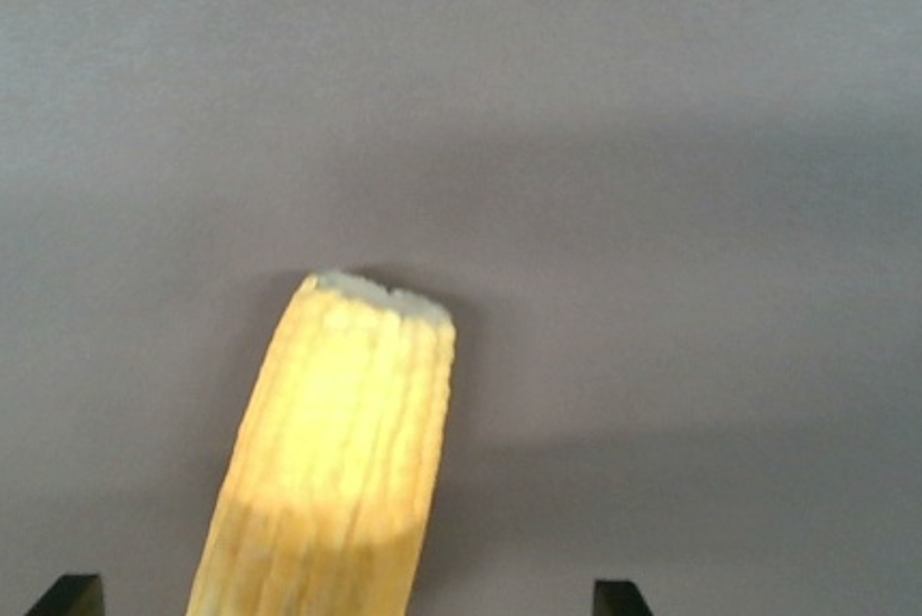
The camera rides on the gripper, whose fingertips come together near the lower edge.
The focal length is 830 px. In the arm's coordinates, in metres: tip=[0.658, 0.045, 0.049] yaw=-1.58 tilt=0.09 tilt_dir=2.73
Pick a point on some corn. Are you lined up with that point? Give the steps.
Corn: at (331, 511)
Going straight down, the gripper lands at: (361, 568)
Error right in the picture ≈ -0.005 m
Error up in the picture ≈ 0.013 m
Picture right, in the arm's axes = (cos(yaw), sin(yaw)) = (cos(-1.58), sin(-1.58)) = (-0.009, -1.000)
Picture up, in the arm's axes = (-sin(yaw), cos(yaw)) = (1.000, -0.009)
Move = error right × picture right + error up × picture up = -0.005 × (-0.009, -1.000) + 0.013 × (1.000, -0.009) = (0.013, 0.005) m
New position = tip + move = (0.658, 0.045) + (0.013, 0.005) = (0.671, 0.050) m
Length of the move = √(0.013² + 0.005²) = 0.014 m
Lined up (within 0.02 m)? 0.014 < 0.02, so yes
